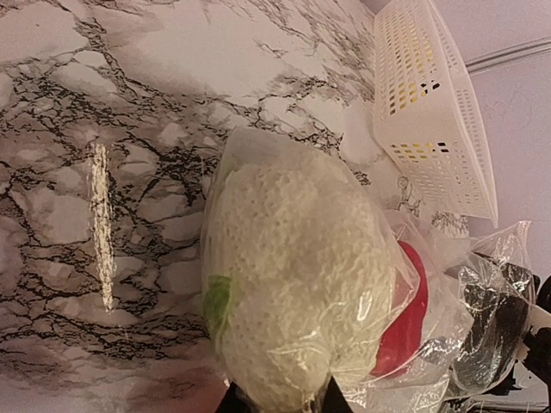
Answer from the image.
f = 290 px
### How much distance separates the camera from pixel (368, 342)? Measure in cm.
8.6 centimeters

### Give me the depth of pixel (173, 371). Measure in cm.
12.3 centimeters

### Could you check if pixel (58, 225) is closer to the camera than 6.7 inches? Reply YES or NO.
YES

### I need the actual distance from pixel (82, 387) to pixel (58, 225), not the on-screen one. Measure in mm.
72 millimeters

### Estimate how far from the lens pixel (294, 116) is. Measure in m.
0.213 meters

